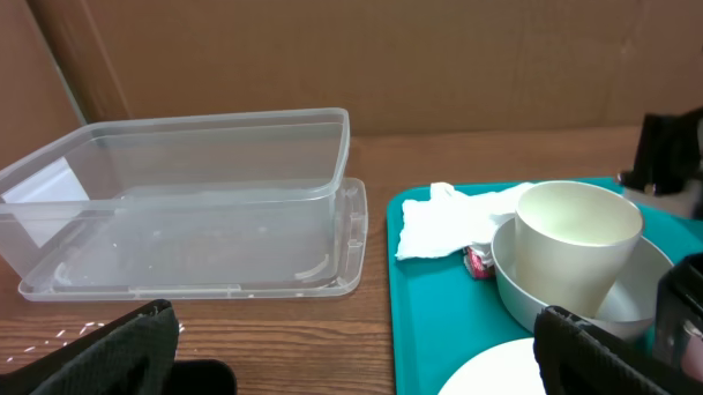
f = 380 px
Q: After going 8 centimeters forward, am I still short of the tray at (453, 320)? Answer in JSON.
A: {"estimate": true}
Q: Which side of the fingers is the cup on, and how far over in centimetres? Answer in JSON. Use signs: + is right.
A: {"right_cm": 15.7}
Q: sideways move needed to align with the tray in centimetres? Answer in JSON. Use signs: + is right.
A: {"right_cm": 7.3}
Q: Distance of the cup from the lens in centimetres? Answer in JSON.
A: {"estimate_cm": 26.6}
